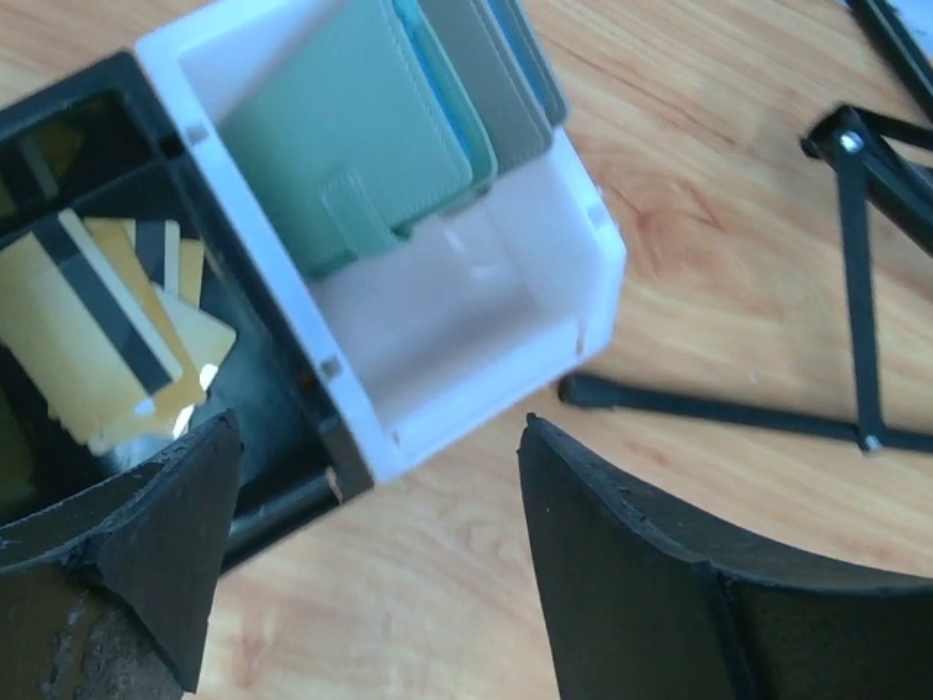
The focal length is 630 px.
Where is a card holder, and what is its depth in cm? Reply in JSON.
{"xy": [354, 137], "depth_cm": 23.1}
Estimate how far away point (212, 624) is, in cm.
28.5
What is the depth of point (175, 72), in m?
0.206
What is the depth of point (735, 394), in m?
0.323
